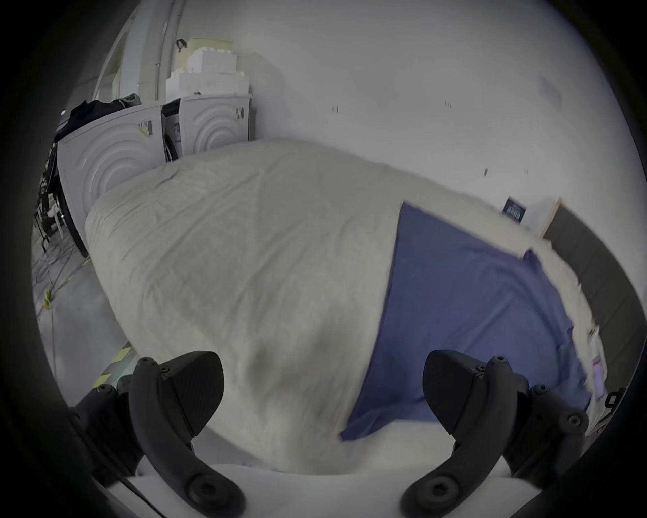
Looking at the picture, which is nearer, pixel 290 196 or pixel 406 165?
pixel 290 196

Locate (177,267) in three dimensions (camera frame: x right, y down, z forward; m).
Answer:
(-0.217, 0.012, 0.229)

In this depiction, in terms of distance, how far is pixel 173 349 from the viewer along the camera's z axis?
150 mm

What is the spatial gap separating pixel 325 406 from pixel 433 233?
0.400 m

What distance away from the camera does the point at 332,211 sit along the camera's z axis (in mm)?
393

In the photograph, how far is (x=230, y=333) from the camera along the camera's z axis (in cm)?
18.1

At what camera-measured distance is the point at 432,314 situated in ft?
0.765

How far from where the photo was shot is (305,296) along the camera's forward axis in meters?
0.232

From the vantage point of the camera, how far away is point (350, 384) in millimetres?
162

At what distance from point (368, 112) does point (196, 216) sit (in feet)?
3.539

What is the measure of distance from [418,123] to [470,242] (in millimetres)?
847

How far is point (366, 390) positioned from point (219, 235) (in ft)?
1.015

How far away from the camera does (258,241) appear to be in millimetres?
292

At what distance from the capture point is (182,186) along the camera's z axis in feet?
1.405

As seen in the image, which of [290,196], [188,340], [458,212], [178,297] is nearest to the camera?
[188,340]

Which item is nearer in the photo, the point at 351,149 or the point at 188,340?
the point at 188,340

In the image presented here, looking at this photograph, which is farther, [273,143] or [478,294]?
[273,143]

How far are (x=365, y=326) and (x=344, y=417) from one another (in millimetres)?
105

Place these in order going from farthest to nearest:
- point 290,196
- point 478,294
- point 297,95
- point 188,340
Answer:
point 297,95, point 290,196, point 478,294, point 188,340

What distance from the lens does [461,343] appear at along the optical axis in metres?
0.200

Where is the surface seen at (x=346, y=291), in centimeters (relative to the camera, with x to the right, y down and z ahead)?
(2.9, 4.2, 24.7)

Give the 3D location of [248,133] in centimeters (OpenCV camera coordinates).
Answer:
(-54.4, -91.2, 111.8)

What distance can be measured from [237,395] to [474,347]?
0.980 ft
